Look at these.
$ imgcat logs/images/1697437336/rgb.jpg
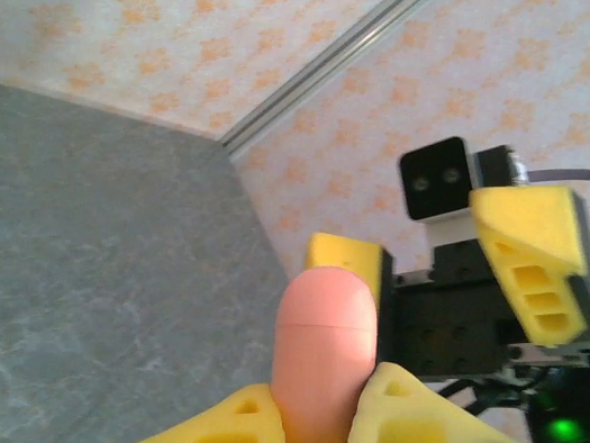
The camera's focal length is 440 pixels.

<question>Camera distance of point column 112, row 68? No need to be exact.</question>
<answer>0.61 m from the camera.</answer>
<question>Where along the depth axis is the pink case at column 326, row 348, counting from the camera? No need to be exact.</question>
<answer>Maybe 0.08 m.</answer>
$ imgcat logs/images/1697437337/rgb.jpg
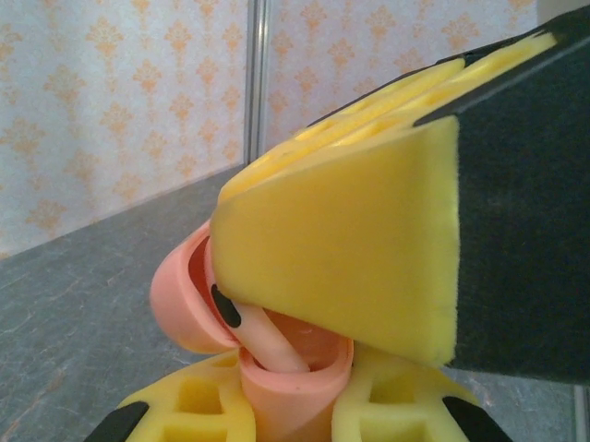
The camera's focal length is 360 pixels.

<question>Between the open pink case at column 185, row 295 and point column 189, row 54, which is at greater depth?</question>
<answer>point column 189, row 54</answer>
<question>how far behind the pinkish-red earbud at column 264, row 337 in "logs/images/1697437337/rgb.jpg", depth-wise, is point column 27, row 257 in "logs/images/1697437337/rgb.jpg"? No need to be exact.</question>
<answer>Something like 0.46 m.</answer>
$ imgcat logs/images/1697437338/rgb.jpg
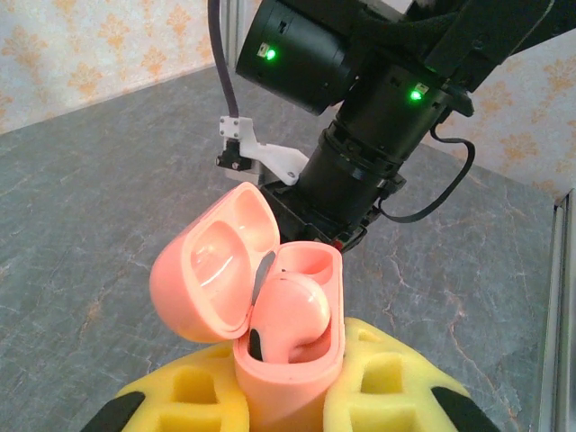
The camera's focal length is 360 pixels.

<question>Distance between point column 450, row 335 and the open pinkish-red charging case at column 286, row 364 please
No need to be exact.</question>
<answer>My estimate is 0.33 m.</answer>
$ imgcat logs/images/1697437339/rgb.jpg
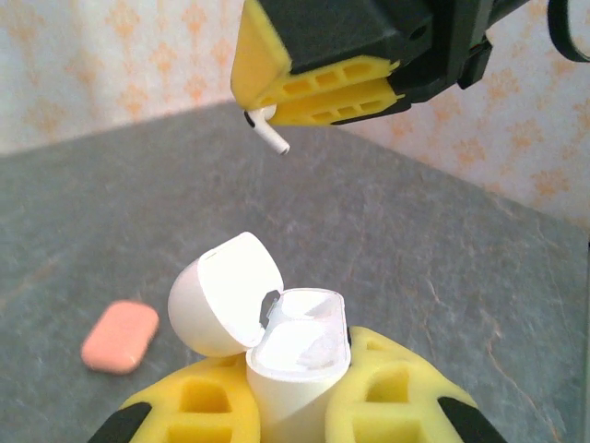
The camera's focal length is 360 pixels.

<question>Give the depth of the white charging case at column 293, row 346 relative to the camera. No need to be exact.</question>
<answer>It's about 0.07 m away.</answer>
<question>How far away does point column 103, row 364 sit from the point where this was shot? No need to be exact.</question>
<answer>It's roughly 0.27 m from the lens.</answer>
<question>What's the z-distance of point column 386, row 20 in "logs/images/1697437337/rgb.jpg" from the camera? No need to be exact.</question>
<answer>It's roughly 0.66 m from the lens.</answer>
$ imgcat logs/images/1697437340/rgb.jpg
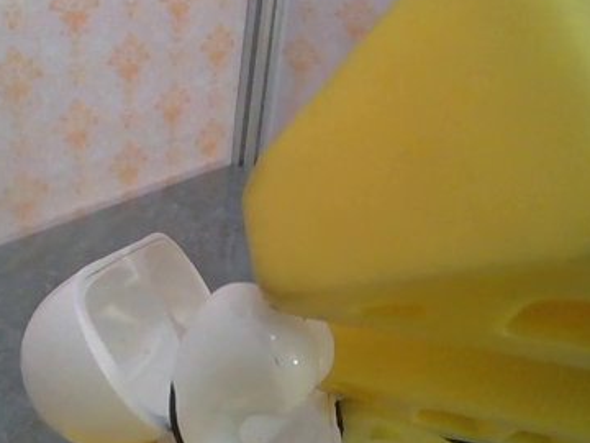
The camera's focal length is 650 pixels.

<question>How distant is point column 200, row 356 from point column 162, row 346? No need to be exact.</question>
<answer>About 0.01 m.</answer>
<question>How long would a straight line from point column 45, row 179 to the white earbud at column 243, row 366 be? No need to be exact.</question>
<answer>Roughly 0.64 m in a straight line.</answer>
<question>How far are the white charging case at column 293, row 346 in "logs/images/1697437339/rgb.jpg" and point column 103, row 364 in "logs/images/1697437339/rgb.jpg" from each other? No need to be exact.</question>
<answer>Just about 0.25 m.</answer>
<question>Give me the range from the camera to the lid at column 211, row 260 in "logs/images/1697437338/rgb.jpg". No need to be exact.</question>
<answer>Depth: 0.07 m.</answer>
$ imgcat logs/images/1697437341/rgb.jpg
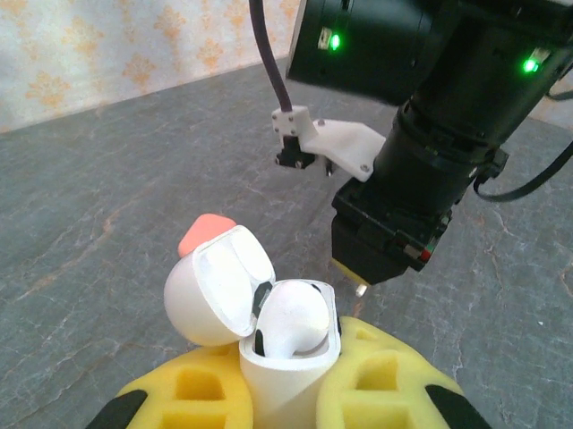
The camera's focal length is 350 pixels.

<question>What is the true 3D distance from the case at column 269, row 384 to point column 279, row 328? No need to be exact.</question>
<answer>Approximately 0.01 m.</answer>
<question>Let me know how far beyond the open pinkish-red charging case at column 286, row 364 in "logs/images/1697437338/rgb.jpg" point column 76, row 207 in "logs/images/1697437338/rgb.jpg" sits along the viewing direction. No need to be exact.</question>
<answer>The gap is 0.34 m.</answer>
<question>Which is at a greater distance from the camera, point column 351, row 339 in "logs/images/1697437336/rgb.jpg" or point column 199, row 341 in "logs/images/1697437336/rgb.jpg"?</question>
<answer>The more distant is point column 199, row 341 in "logs/images/1697437336/rgb.jpg".</answer>
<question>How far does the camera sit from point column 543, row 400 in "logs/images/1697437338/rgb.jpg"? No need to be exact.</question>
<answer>I'd estimate 0.31 m.</answer>
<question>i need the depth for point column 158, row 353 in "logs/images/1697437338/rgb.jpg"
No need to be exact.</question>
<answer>Close to 0.30 m.</answer>
